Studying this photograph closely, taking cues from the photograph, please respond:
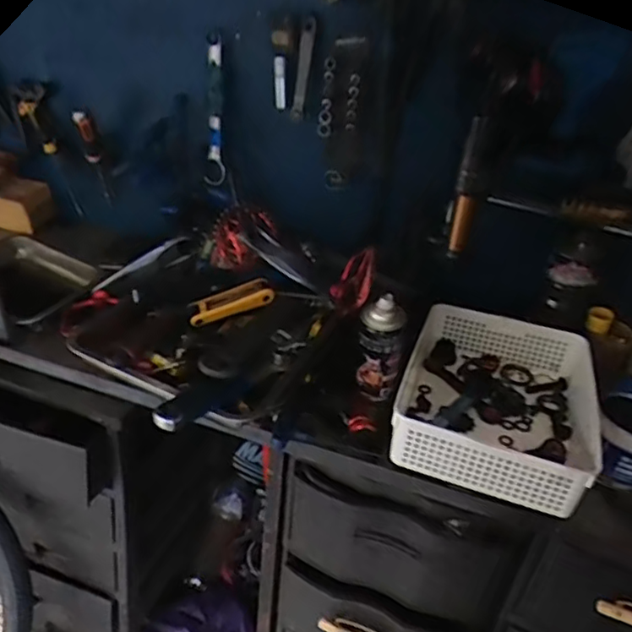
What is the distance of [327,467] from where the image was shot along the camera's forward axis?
0.826m

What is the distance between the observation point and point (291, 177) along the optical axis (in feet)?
3.526

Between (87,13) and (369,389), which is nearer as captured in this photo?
(369,389)

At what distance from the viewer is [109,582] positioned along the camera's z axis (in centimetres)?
120.2

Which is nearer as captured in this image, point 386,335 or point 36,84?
point 386,335

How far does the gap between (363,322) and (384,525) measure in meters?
0.286

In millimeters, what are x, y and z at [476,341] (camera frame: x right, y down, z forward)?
(268, 43, 995)

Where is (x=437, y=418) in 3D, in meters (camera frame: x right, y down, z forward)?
(0.172, 0.146, 0.844)

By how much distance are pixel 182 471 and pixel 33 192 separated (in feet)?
2.396

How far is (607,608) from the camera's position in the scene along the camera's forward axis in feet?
2.535

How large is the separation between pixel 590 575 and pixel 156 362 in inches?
24.78

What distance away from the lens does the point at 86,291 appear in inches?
40.27

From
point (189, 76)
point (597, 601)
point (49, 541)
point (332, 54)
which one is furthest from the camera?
point (49, 541)

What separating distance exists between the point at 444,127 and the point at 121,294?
587mm

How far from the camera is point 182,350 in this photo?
0.814 meters

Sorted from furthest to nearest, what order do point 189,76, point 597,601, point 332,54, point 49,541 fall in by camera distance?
point 49,541
point 189,76
point 332,54
point 597,601

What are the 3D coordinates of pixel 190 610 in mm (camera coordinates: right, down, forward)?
(-286, 670, 1349)

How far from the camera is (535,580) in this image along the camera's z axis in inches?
31.79

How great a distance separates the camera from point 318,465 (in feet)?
2.725

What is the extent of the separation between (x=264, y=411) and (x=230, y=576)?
0.871 meters

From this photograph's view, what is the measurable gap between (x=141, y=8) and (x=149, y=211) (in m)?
0.363

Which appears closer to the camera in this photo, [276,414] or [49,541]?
[276,414]

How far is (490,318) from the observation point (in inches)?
37.96
